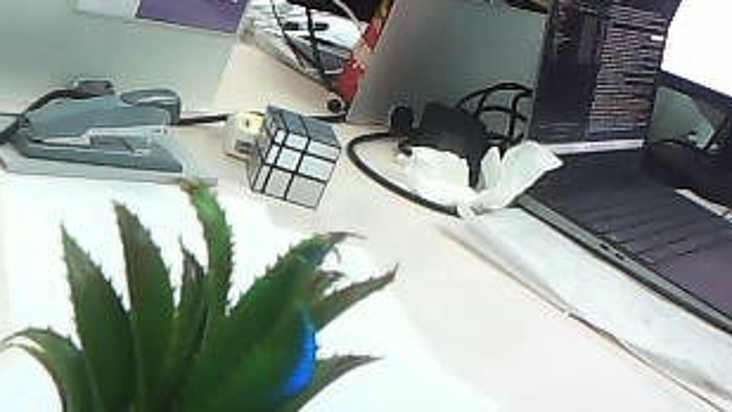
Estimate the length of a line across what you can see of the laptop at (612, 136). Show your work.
True span ≈ 33.7 cm
Opposite edges: (552, 3), (692, 311)
Span in the image = sqrt((692 - 552)^2 + (311 - 3)^2) = 338 px
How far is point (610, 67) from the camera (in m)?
1.236
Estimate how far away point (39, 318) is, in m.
0.577
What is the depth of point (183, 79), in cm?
95.8
